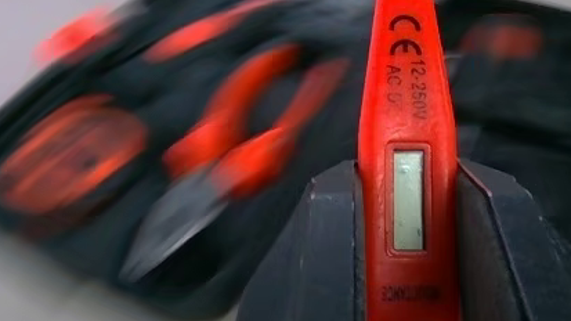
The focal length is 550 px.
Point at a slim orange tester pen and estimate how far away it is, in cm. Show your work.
Position in the image: (407, 165)
Edges: (359, 145), (454, 143)
Size in the image = sqrt((454 - 359)**2 + (145 - 143)**2) = 95 px
Physical size ~ 1.6 cm
Depth = focal length * physical size / size in the image = 550 * 1.6 / 95 = 9.3 cm
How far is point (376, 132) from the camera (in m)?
0.094
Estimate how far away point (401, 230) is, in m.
0.089
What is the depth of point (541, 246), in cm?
6.9
